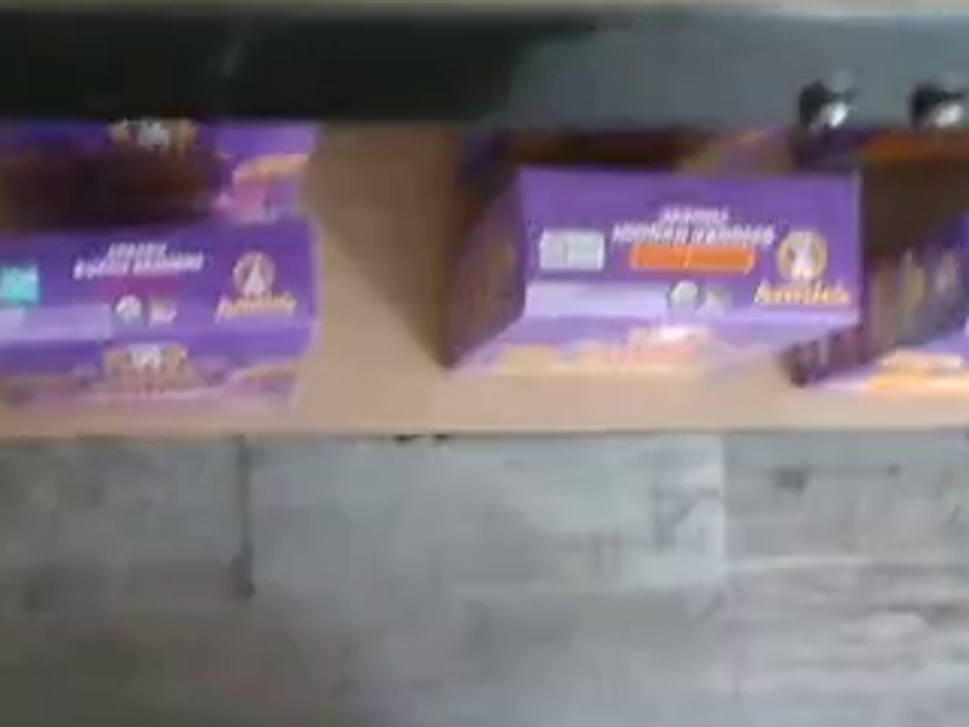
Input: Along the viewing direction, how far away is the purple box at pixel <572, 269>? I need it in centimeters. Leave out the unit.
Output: 71.8
